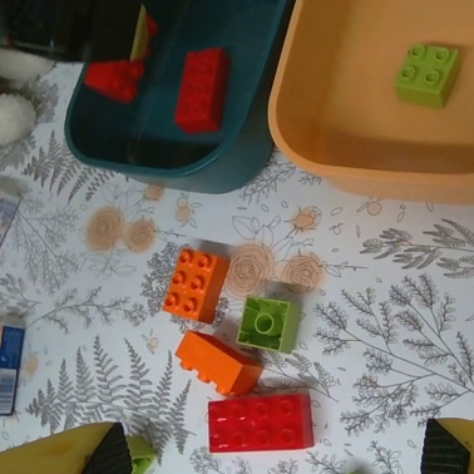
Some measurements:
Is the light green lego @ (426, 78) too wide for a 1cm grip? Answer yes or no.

Yes.

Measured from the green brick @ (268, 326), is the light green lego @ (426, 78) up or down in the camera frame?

Up.

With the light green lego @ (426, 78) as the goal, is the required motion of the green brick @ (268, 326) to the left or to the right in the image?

Right.

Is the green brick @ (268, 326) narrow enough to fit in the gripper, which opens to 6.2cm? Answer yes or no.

Yes.

